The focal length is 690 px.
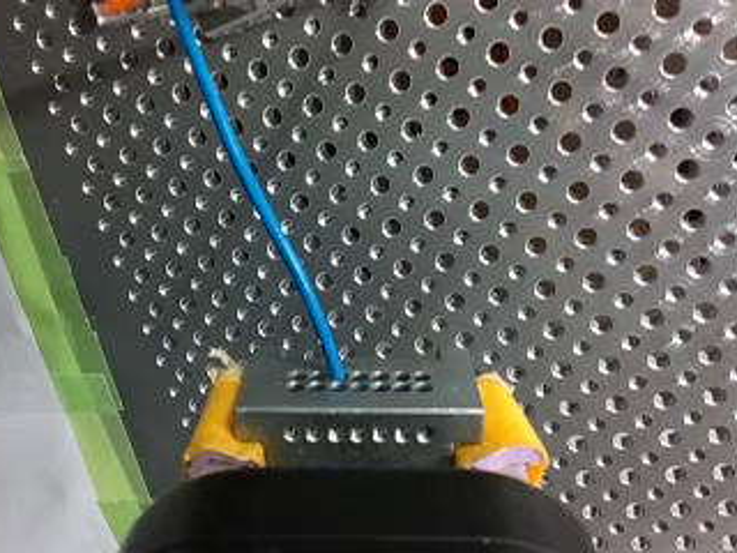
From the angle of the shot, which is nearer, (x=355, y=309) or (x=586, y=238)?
(x=586, y=238)

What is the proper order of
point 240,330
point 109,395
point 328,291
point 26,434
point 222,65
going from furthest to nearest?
point 26,434 > point 109,395 > point 240,330 > point 328,291 > point 222,65

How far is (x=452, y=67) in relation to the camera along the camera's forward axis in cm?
28.4

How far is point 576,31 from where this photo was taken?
0.26 meters

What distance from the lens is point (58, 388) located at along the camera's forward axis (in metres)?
0.41

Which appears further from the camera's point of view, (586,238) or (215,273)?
(215,273)

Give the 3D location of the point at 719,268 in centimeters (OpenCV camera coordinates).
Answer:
(14.0, -0.3, 28.2)

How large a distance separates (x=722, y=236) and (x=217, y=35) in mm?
223

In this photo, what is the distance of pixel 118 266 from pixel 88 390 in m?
0.09

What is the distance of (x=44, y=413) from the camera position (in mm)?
427

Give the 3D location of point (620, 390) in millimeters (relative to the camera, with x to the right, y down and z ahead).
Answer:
(113, 51, 314)

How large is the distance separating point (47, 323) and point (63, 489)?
0.13m

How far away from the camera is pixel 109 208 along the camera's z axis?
352mm

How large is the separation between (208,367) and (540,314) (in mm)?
179

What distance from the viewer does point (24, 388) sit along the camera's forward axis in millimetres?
424

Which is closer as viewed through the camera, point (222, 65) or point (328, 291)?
point (222, 65)

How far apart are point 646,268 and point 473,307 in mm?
74

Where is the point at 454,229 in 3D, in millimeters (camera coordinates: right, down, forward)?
(38, -21, 305)

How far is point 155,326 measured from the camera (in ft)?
1.22

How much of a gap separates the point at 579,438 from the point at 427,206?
0.13m

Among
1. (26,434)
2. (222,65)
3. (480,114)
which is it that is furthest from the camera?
(26,434)

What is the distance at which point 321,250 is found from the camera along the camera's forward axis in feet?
1.07

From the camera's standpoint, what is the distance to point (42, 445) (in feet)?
1.44
